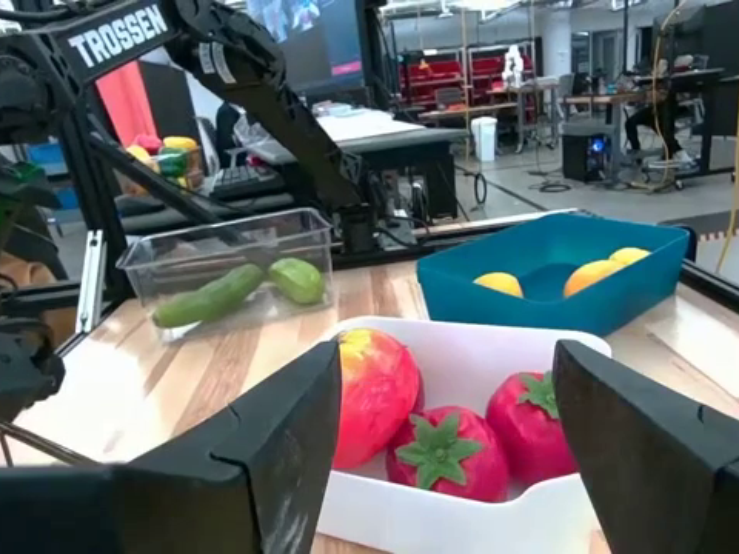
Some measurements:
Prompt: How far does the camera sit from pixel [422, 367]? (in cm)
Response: 36.8 cm

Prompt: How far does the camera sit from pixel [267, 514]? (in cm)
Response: 6.6 cm

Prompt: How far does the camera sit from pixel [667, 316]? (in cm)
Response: 48.4 cm

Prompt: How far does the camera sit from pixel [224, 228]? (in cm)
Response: 67.6 cm

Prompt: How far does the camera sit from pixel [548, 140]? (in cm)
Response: 475.2 cm

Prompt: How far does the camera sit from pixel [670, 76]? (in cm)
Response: 371.8 cm

